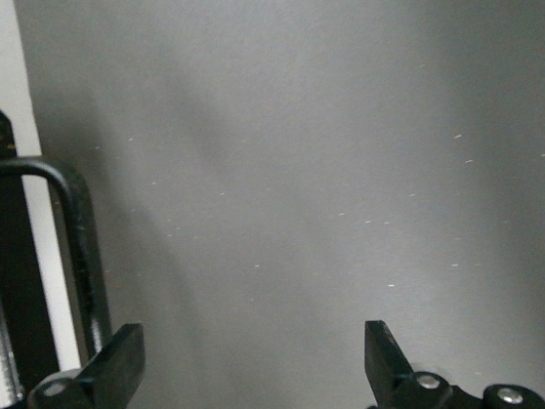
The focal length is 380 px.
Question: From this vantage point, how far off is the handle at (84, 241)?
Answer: 15.5 centimeters

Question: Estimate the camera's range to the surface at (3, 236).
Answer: 15.5 centimeters

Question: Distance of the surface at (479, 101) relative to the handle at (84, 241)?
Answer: 29.7 centimeters

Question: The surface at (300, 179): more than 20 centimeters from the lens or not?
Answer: yes

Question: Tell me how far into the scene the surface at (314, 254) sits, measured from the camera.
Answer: 31.8 centimeters

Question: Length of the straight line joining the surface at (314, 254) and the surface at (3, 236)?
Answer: 22.0 centimeters

